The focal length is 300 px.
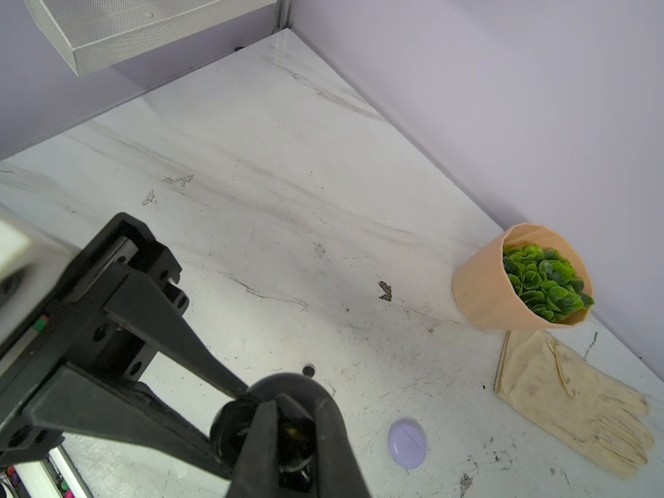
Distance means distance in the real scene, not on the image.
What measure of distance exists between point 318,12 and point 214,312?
62.4 cm

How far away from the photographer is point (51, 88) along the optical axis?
39.9 cm

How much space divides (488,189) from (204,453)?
2.120ft

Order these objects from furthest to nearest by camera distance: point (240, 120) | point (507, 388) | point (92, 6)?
1. point (240, 120)
2. point (507, 388)
3. point (92, 6)

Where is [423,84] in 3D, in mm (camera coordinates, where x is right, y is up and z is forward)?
(169, 291, 592)

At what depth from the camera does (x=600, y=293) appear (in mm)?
602

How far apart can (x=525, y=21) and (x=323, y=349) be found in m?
0.52

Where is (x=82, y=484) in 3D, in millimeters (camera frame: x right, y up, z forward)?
(-275, -244, 300)

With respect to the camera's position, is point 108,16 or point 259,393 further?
point 108,16

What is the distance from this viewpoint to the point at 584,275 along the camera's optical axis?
462 millimetres

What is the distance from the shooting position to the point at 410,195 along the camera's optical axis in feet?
1.92

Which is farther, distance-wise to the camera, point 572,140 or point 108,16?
point 572,140

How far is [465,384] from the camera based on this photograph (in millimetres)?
481

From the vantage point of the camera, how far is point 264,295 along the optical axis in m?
0.43

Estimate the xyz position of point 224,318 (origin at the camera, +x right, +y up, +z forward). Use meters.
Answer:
(-0.152, -0.090, 0.405)

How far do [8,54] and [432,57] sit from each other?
641mm

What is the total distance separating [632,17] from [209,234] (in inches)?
23.08

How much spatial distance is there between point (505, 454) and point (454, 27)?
60.9cm

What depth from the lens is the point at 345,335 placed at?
1.477 ft

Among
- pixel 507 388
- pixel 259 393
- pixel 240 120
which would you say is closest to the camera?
pixel 259 393

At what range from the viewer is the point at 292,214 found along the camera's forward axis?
49.9 centimetres

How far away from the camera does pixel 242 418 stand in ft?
0.36
